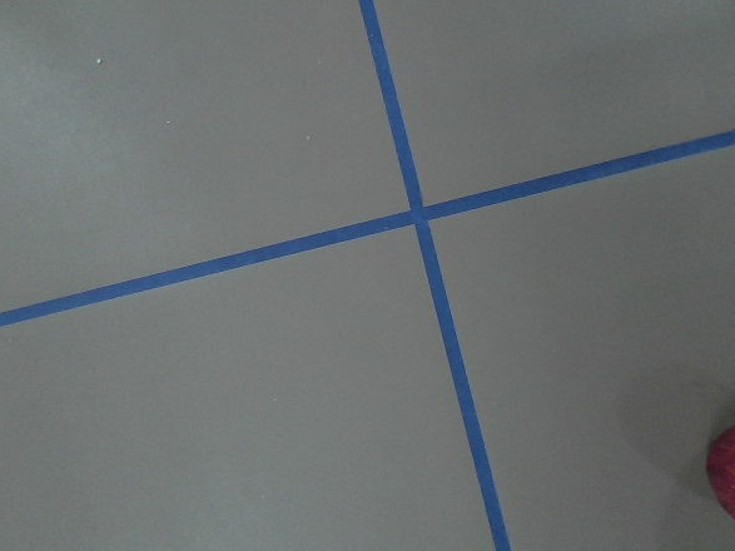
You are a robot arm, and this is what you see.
The distance from the camera to pixel column 381, row 537 is 40 cm.
Measured from the camera, pixel column 284, row 223 is 41 cm away.
The camera is separated from pixel column 555, row 137 by 40 cm.
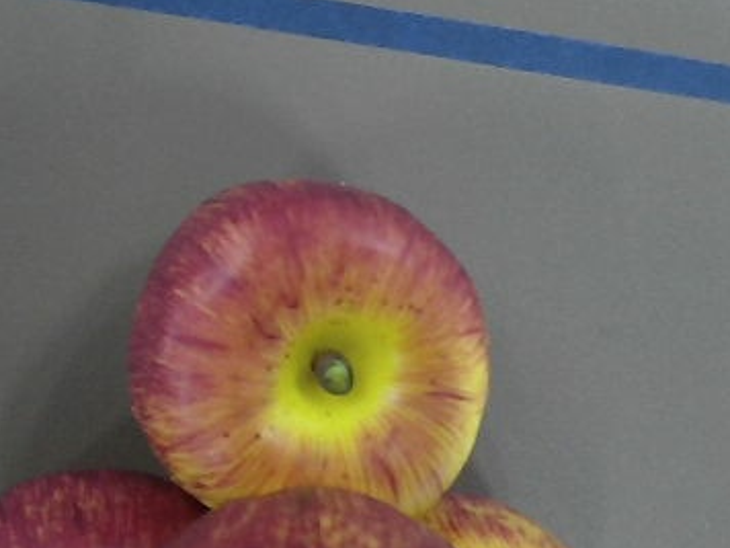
The distance from the camera to pixel column 392, row 228 is 17 cm.
Measured from the camera, pixel column 556, row 276 is 24 cm away.
The camera is separated from pixel column 499, row 134 by 23 cm.
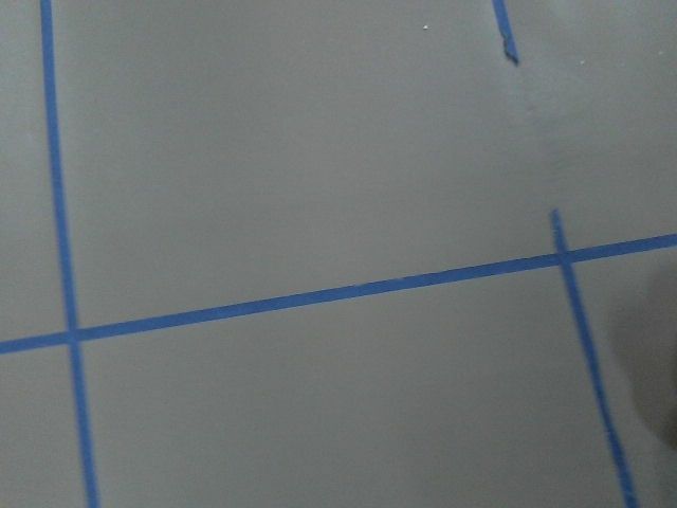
The distance from the camera to pixel column 563, row 143 is 41 cm.
Measured from the camera, pixel column 482, row 88 is 42 cm away.
The camera is separated from pixel column 527, row 152 by 41 cm.
